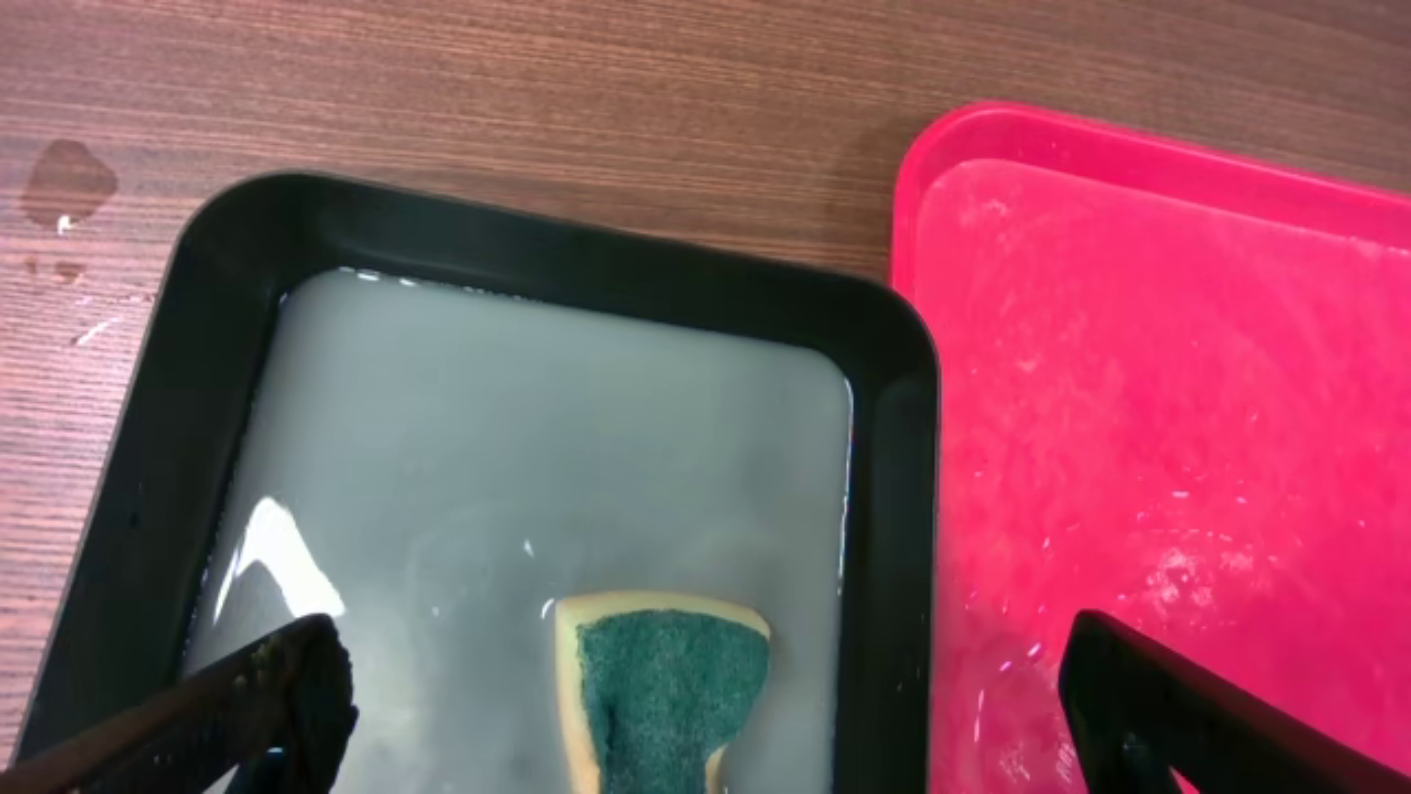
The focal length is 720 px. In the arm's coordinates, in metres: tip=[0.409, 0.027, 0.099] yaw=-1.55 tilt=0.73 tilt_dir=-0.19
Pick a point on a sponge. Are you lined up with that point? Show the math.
Sponge: at (658, 684)
Going straight down, the gripper lands at: (642, 623)
Error right in the picture: about 0.004 m
Error up in the picture: about -0.013 m
Picture right, in the arm's axes = (cos(yaw), sin(yaw)) = (cos(-1.55), sin(-1.55)) = (0.021, -1.000)
Picture up, in the arm's axes = (-sin(yaw), cos(yaw)) = (1.000, 0.021)
Move = error right * picture right + error up * picture up = 0.004 * (0.021, -1.000) + (-0.013) * (1.000, 0.021) = (-0.013, -0.004) m
Goal = tip + move = (0.409, 0.027) + (-0.013, -0.004) = (0.396, 0.023) m
Distance to move = sqrt((-0.013)^2 + (-0.004)^2) = 0.014 m
Lined up (within 0.02 m)? 0.014 < 0.02, so yes
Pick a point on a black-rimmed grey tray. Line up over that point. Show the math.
Black-rimmed grey tray: at (552, 232)
Going straight down, the gripper lands at: (642, 623)
Error right in the picture: about -0.026 m
Error up in the picture: about 0.095 m
Picture right, in the arm's axes = (cos(yaw), sin(yaw)) = (cos(-1.55), sin(-1.55)) = (0.021, -1.000)
Picture up, in the arm's axes = (-sin(yaw), cos(yaw)) = (1.000, 0.021)
Move = error right * picture right + error up * picture up = -0.026 * (0.021, -1.000) + 0.095 * (1.000, 0.021) = (0.094, 0.028) m
Goal = tip + move = (0.409, 0.027) + (0.094, 0.028) = (0.503, 0.055) m
Distance to move = sqrt(0.094^2 + 0.028^2) = 0.098 m
Lined up to begin with (within 0.02 m)? 0.098 >= 0.02, so no
